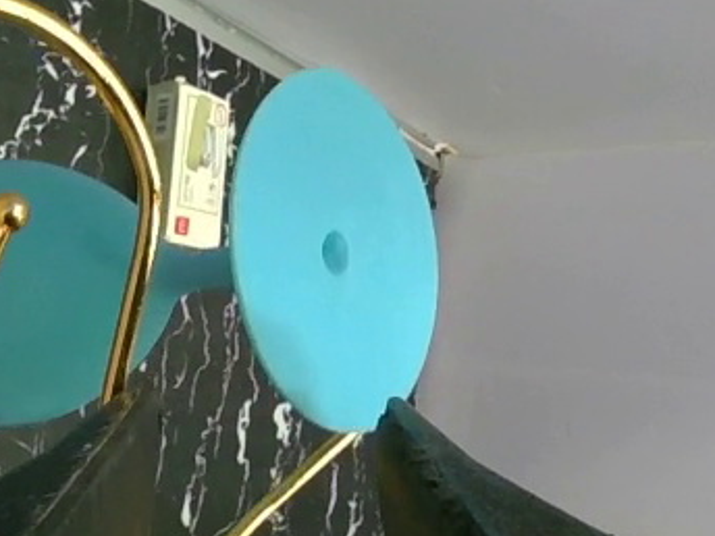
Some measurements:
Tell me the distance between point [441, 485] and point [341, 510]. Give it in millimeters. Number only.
712
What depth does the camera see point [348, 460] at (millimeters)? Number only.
789
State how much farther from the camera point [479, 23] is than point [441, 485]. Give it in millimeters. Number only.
565
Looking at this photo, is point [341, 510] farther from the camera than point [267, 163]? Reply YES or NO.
YES
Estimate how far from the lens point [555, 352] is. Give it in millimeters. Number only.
883
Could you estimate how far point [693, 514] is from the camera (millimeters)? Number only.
776
